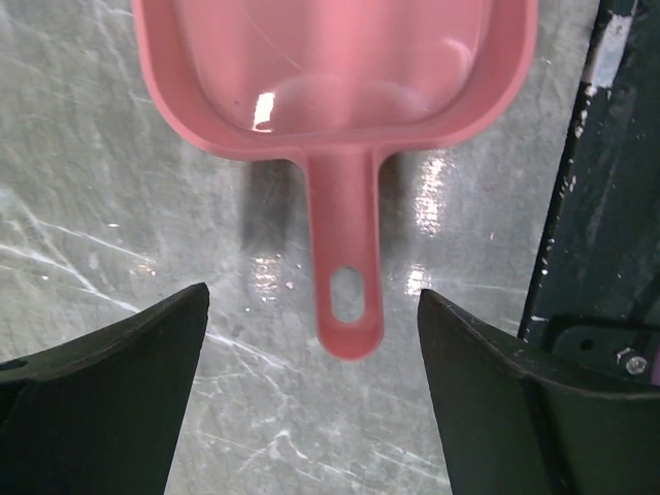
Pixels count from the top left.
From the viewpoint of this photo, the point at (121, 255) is 20 centimeters away.
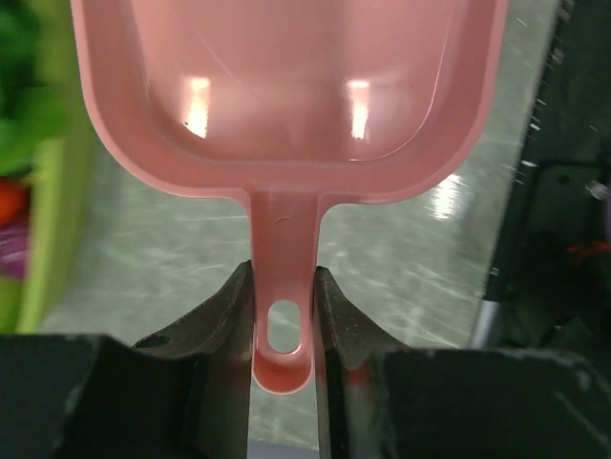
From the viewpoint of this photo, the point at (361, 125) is 15 centimeters away.
